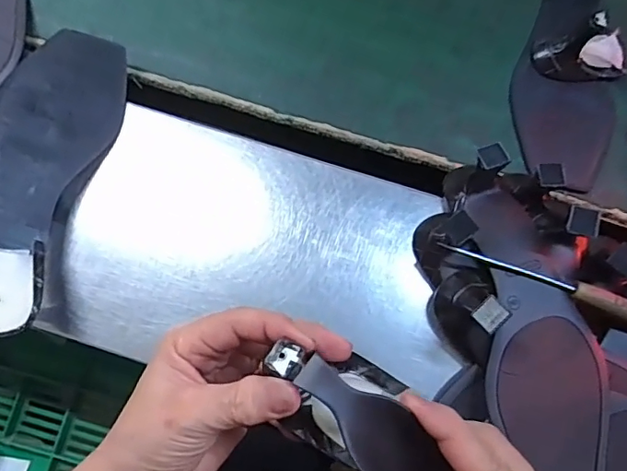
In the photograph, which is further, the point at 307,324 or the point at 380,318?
the point at 380,318

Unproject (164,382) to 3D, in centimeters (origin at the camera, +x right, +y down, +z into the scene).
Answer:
(-7.7, 7.6, 26.4)

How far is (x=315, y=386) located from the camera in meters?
0.23

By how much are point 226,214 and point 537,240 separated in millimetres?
243

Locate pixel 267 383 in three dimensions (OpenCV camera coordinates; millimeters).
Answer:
(-21, 68, 232)

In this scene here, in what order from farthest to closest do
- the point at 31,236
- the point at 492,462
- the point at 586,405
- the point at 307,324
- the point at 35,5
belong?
the point at 35,5
the point at 31,236
the point at 586,405
the point at 307,324
the point at 492,462

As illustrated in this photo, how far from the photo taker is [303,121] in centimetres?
46.4

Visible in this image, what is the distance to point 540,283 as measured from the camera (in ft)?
1.21

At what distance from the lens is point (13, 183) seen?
0.40 metres

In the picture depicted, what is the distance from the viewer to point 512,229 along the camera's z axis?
393mm

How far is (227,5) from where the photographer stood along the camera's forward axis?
0.50 metres

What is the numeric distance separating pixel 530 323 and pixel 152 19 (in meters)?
0.42

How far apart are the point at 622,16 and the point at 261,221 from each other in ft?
1.25

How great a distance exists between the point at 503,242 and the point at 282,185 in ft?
0.59

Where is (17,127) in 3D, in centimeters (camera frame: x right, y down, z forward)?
(-22.6, -8.1, 41.0)

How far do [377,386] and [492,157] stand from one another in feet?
0.65

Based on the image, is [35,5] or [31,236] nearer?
[31,236]

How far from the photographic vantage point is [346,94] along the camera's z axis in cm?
47.1

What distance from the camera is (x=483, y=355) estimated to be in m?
0.36

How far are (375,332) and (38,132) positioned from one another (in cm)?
30.5

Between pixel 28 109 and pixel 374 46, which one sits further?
pixel 374 46

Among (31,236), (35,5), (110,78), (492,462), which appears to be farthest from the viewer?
(35,5)

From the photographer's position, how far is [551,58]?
45.9cm
